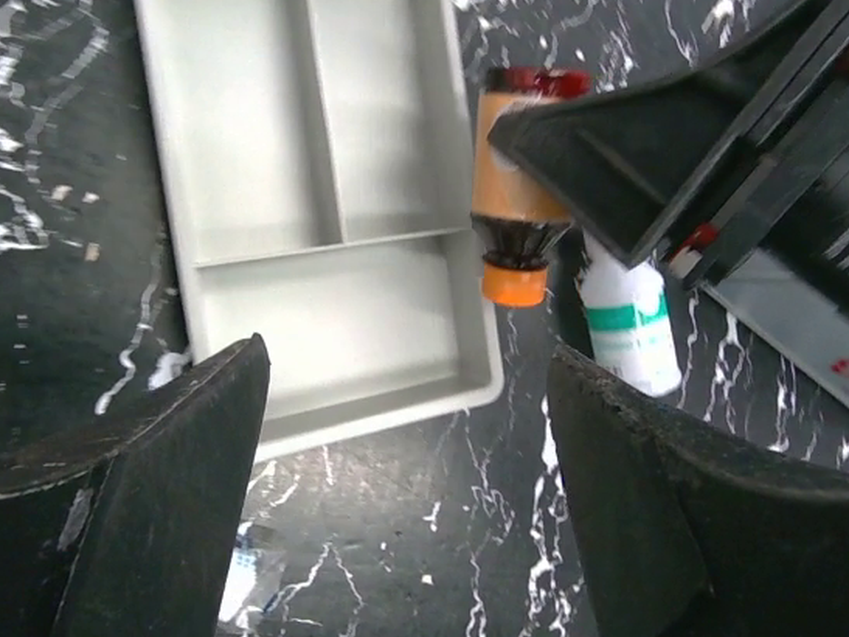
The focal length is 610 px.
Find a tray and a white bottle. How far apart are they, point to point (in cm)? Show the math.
Tray: pixel (309, 114), depth ≈ 30.1 cm
White bottle: pixel (624, 300), depth ≈ 33.3 cm
Offset in the image plane ≈ 19.2 cm
Depth offset = 33.3 - 30.1 = 3.2 cm
Total distance = √(offset in the image plane² + depth offset²) = √(19.2² + 3.2²) = 19.5 cm
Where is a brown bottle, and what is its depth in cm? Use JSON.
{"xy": [517, 216], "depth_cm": 24.6}
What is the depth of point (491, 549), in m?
0.345
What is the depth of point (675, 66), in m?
0.395
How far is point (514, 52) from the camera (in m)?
0.348
